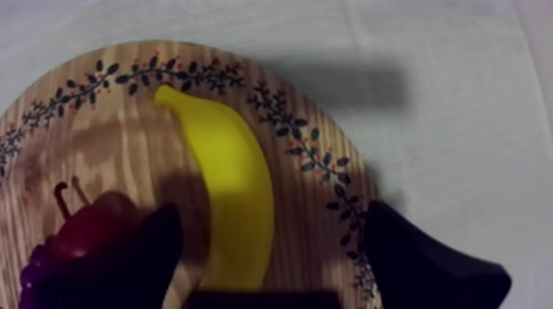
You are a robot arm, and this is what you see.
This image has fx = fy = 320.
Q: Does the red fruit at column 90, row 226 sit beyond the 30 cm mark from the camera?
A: No.
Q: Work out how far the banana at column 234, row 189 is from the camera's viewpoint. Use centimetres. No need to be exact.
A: 15 cm.
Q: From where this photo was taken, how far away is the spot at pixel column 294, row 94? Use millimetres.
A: 179 mm.
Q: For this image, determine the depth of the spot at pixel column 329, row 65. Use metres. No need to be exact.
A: 0.19 m.
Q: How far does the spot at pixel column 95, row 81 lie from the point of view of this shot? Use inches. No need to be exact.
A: 7 in.
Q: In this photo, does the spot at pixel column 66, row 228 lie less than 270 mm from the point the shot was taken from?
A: Yes.
